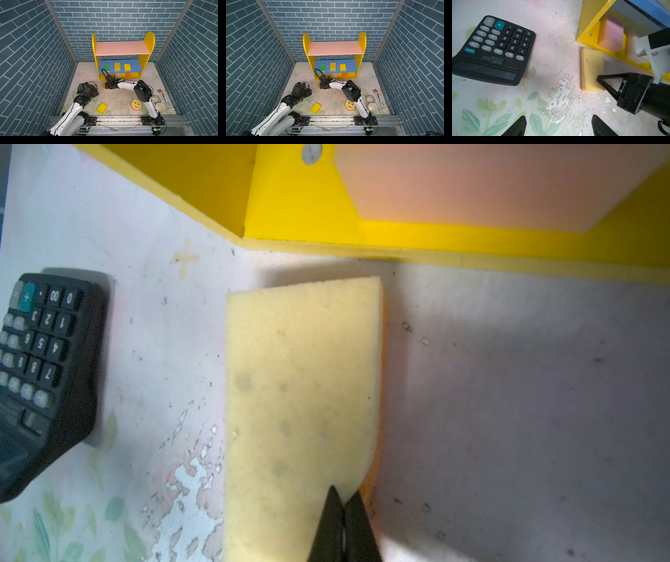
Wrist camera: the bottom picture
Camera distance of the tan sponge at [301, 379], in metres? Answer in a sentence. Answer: Along the camera's viewing axis, the tan sponge at [301, 379] is 0.091 m out.
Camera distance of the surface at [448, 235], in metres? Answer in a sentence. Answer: Along the camera's viewing axis, the surface at [448, 235] is 0.082 m out.
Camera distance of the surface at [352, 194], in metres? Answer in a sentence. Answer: Along the camera's viewing axis, the surface at [352, 194] is 0.079 m out.
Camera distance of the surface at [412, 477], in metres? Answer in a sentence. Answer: Along the camera's viewing axis, the surface at [412, 477] is 0.097 m out.
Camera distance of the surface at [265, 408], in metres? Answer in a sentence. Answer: Along the camera's viewing axis, the surface at [265, 408] is 0.095 m out.
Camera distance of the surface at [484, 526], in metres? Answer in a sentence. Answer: Along the camera's viewing axis, the surface at [484, 526] is 0.088 m out.
